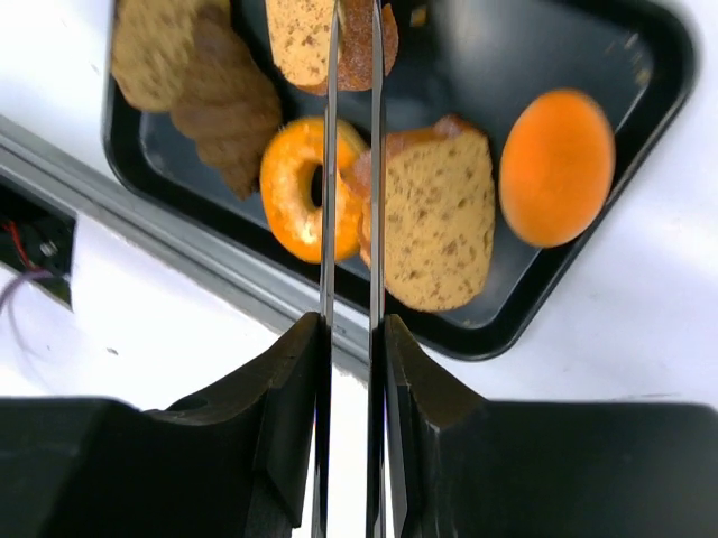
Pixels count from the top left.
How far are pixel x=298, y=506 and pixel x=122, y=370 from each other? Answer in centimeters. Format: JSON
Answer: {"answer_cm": 45.3}
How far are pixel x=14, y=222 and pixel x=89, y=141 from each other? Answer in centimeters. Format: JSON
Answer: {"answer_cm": 13.2}
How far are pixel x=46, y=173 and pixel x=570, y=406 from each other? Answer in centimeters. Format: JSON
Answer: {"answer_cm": 48.9}
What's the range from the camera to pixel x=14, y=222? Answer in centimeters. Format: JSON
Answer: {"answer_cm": 41.9}
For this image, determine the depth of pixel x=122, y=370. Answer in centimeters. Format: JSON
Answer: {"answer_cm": 47.7}
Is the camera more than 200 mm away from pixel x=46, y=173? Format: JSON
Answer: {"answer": true}
